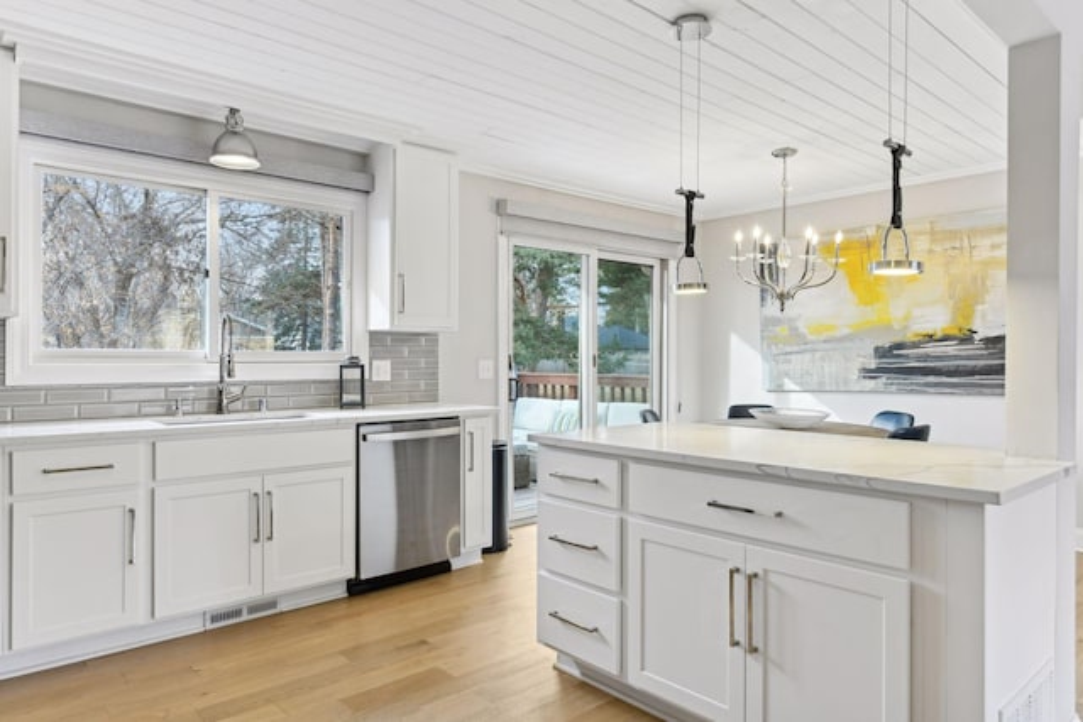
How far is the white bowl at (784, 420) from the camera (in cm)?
361.7
